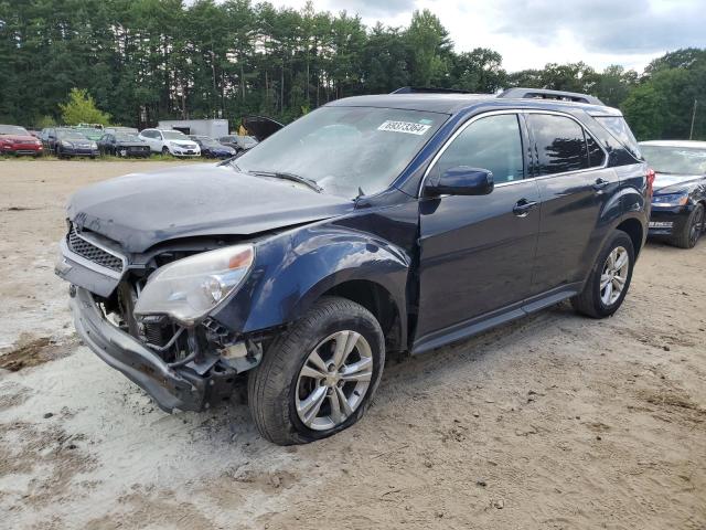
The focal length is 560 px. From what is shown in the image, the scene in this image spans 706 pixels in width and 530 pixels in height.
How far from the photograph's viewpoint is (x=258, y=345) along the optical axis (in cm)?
263

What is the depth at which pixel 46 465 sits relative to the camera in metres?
2.72

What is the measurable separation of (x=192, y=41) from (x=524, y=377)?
81.4 m

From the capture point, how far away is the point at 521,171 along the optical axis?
393 cm

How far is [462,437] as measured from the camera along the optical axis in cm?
312

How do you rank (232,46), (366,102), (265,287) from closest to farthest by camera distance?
1. (265,287)
2. (366,102)
3. (232,46)

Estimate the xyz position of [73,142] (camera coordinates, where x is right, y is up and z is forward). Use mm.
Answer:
(-13144, 5730, 26141)

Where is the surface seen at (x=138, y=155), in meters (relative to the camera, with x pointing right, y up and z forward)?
(-11.21, 5.74, 29.06)

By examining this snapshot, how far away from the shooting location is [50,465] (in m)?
2.72

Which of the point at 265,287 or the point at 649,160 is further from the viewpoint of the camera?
the point at 649,160

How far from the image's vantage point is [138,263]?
2633 millimetres

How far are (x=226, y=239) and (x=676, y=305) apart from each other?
16.6ft

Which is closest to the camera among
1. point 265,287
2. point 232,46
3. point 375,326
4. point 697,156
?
point 265,287

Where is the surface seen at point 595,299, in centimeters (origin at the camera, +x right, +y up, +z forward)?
(215, -31, 494)

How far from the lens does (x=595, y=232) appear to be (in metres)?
4.61

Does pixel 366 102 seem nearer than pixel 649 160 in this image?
Yes

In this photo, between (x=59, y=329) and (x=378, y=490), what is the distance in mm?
2974

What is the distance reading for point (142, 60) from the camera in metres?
73.2

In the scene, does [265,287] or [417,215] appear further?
[417,215]

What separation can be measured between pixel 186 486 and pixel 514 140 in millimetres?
3015

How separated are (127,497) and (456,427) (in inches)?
69.6

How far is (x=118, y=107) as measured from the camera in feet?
226

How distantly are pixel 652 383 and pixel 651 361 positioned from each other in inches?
17.0
